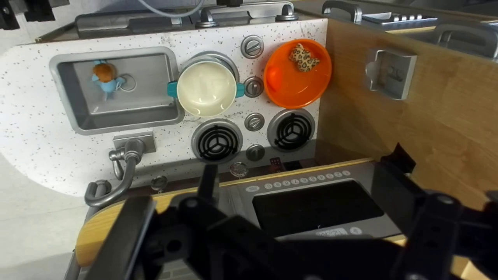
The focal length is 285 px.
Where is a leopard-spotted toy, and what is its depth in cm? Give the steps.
Location: (303, 58)
Edge pixels: (292, 49), (312, 68)
Span in the image = √((312 - 292)² + (68 - 49)²) = 28 px
True span ≈ 6.6 cm
Depth = focal length · true span / span in the image = 285 · 6.6 / 28 = 67.2 cm
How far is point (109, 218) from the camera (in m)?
0.503
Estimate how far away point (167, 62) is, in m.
0.657
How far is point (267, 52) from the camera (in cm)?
65.4
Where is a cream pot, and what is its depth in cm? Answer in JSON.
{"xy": [206, 89], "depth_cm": 64.7}
